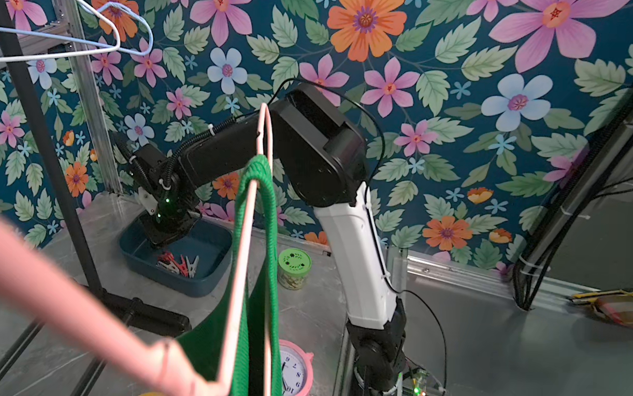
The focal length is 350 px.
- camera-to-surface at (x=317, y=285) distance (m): 0.768
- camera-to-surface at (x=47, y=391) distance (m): 0.477
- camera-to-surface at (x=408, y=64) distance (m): 0.650
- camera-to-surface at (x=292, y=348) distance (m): 0.601
